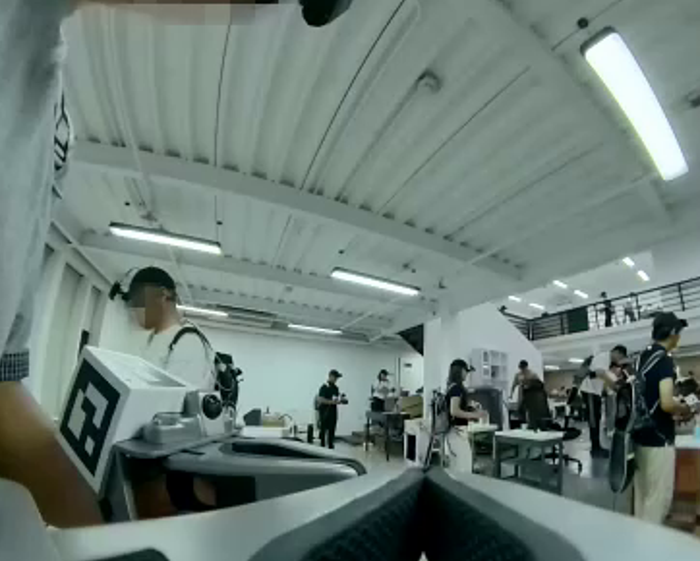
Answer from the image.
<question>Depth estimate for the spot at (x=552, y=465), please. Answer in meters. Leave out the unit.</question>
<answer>2.20</answer>
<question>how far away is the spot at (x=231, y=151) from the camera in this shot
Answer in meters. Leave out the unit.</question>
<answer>2.12</answer>
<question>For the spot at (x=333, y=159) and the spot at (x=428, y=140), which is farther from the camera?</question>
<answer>spot at (x=333, y=159)</answer>
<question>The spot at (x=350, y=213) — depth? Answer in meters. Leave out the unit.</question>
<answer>2.59</answer>
